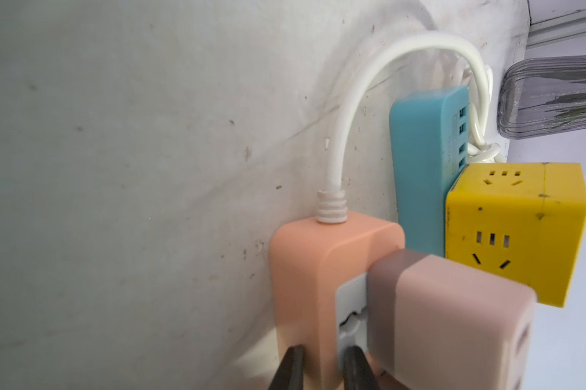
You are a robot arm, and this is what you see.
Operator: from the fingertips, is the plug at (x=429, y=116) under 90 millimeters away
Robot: No.
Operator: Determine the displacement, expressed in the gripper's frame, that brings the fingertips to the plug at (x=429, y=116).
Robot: Right 57 millimeters, then up 73 millimeters, then forward 84 millimeters.
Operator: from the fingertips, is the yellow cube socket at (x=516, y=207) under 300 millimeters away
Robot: Yes.
